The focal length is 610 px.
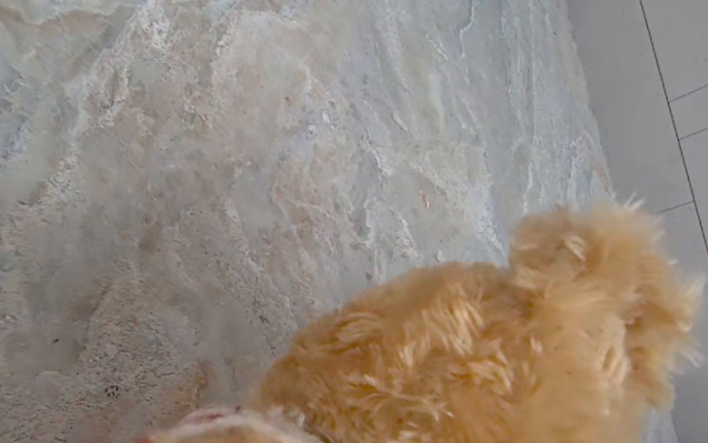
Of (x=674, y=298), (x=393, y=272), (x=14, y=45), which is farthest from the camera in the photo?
(x=393, y=272)

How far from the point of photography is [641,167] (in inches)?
29.49

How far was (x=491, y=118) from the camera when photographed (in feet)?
1.78

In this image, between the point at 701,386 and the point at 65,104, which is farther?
the point at 701,386

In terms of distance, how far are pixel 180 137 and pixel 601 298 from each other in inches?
7.38

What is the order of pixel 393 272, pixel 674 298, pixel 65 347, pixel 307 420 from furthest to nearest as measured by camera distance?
pixel 393 272, pixel 65 347, pixel 674 298, pixel 307 420

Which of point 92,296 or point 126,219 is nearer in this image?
point 92,296

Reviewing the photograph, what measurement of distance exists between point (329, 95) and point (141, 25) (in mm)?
129

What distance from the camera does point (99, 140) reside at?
0.25 m

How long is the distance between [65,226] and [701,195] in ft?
2.17

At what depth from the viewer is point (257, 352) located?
11.00 inches

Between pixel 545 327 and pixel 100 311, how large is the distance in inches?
6.11

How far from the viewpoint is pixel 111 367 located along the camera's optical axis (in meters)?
0.22

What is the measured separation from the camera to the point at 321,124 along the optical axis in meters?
0.37

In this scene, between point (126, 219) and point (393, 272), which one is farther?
point (393, 272)

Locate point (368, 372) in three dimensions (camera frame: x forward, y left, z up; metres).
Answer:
(0.155, -0.002, -0.036)

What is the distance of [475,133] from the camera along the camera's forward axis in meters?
0.51

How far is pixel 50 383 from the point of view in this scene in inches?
7.76

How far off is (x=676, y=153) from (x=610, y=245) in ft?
1.99

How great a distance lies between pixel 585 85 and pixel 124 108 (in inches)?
22.24

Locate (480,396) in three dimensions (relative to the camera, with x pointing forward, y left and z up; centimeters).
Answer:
(15.8, -2.9, -4.1)

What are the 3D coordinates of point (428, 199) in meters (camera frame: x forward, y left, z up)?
(0.435, -0.042, 0.009)

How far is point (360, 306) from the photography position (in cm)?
16.9
